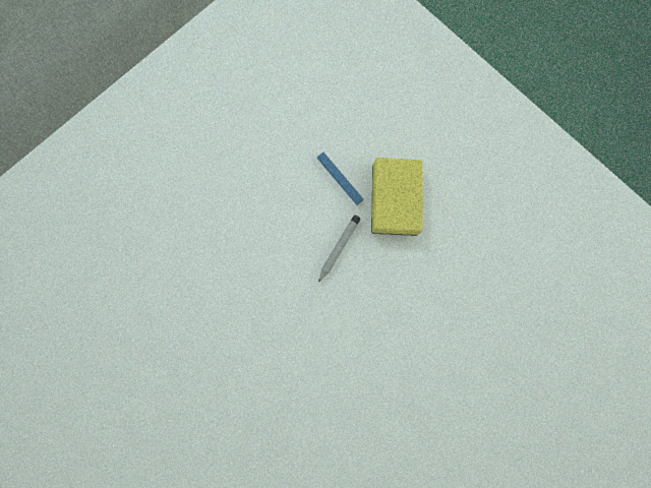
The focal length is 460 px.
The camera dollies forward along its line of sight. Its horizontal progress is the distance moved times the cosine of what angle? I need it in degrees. 79
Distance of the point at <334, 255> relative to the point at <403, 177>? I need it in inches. 6
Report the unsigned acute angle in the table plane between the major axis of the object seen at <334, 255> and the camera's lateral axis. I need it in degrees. 59
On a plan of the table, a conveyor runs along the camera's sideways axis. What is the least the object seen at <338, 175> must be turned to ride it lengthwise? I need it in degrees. 51
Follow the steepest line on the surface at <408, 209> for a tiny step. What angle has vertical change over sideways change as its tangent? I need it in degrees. 0
